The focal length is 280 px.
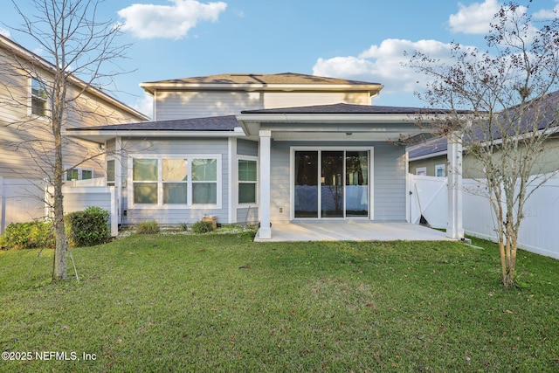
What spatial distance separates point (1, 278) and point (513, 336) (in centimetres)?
635

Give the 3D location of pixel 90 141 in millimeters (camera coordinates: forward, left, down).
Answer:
(8945, 6044, -1452)

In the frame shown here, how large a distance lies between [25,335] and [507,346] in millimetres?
4258

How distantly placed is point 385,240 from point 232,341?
489 centimetres

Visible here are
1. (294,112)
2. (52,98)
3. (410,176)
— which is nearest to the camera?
(52,98)

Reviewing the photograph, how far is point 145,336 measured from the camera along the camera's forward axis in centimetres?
252

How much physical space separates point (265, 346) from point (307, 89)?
9.88 metres

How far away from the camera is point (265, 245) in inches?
238

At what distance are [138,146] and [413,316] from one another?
8.17 m

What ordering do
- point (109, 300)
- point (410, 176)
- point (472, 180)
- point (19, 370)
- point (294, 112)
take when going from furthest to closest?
1. point (410, 176)
2. point (472, 180)
3. point (294, 112)
4. point (109, 300)
5. point (19, 370)

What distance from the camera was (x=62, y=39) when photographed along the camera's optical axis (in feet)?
12.9

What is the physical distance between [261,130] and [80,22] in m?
3.62

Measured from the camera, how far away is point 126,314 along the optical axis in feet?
9.59

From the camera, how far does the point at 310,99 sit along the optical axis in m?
10.9

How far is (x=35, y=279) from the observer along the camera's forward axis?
4.00 metres

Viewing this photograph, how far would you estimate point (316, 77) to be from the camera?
1200cm

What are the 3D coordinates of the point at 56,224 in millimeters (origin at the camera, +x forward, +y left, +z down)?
(3842, 3063, 516)

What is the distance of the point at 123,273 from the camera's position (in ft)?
13.9

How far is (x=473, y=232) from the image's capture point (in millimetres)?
7559

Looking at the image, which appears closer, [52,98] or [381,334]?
[381,334]

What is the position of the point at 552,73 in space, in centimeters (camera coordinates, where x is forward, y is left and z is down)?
(369, -359, -148)

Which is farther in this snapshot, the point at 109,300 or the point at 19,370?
the point at 109,300

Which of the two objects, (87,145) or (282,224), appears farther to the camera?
(87,145)
